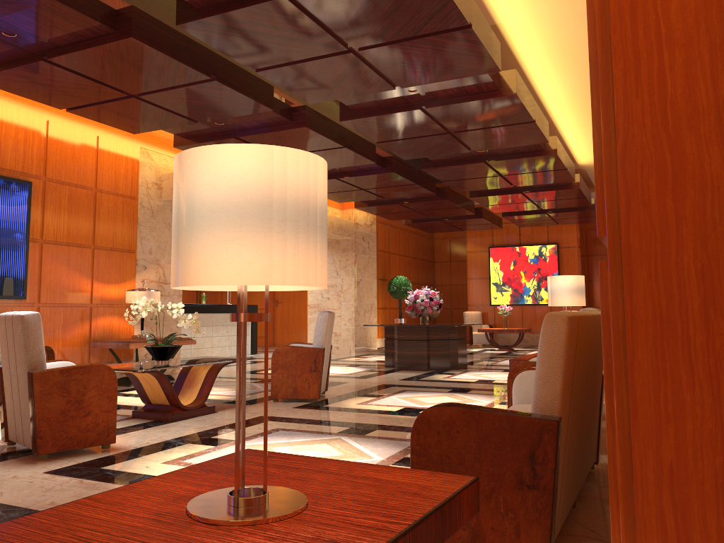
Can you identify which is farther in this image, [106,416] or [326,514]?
[106,416]

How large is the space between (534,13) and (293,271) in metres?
6.48

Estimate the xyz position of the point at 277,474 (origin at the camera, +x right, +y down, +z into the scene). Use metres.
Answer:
(-0.21, 0.57, 1.58)

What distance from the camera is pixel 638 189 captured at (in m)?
1.19

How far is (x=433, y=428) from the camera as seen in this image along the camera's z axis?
2377 millimetres

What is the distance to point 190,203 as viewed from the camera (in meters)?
1.25

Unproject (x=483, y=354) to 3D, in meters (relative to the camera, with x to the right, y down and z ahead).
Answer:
(2.73, 2.42, 14.03)

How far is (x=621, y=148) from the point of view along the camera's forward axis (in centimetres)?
121

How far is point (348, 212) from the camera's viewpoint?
606 inches

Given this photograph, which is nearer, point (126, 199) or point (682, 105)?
point (682, 105)

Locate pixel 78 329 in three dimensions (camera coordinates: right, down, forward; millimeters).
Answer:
(-3771, 1098, 8323)

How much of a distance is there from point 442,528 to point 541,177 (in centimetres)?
1023

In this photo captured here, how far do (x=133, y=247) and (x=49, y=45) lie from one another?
4049mm

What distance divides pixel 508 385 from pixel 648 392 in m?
3.34

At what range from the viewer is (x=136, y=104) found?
704cm

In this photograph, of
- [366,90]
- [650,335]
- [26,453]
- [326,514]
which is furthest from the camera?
[366,90]

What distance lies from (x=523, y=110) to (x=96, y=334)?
6316 mm

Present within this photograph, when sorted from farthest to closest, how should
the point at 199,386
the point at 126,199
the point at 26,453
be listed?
the point at 126,199 → the point at 199,386 → the point at 26,453

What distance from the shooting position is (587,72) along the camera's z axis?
8.54 meters

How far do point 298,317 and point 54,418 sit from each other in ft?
44.7

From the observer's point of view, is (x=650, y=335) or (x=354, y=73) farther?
(x=354, y=73)

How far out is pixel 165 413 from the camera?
18.2 feet

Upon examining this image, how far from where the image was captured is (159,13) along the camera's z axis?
6741mm
